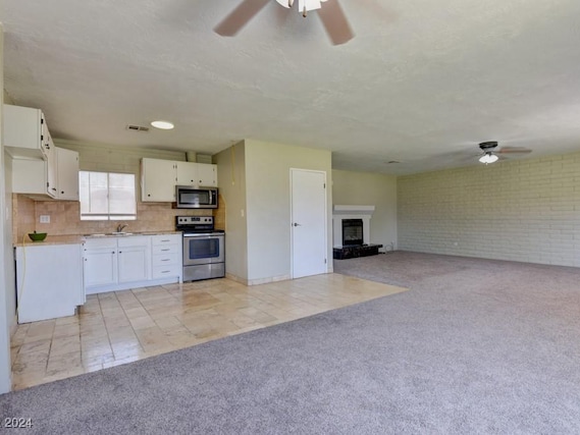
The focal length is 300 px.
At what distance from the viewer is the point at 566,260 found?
6.15 metres

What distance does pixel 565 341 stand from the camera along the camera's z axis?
2563 millimetres

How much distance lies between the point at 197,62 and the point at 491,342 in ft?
11.1

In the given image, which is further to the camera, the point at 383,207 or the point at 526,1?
the point at 383,207

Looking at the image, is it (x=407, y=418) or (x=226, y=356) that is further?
(x=226, y=356)

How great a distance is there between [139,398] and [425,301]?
130 inches

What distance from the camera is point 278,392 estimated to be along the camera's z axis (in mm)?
1947

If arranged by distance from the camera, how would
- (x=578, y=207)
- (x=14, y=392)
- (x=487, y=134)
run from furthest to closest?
(x=578, y=207) → (x=487, y=134) → (x=14, y=392)

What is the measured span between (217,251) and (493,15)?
4782 mm

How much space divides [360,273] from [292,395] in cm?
407

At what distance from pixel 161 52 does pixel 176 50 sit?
0.12 metres

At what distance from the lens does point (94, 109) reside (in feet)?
11.3

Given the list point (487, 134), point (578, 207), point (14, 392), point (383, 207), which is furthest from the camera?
point (383, 207)

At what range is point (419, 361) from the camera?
90.6 inches

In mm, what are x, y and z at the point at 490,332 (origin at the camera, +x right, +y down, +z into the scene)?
(1900, 1088, 2810)

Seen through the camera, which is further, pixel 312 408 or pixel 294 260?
pixel 294 260

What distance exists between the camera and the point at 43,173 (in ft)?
11.3

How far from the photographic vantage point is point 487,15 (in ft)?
5.98

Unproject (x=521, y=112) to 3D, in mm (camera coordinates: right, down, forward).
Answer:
(2781, -1259, 3558)

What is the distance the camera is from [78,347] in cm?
271

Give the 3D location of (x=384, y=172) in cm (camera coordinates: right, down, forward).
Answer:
(274, -129, 867)

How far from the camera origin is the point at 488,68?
2486mm

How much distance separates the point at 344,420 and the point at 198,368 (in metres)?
1.15
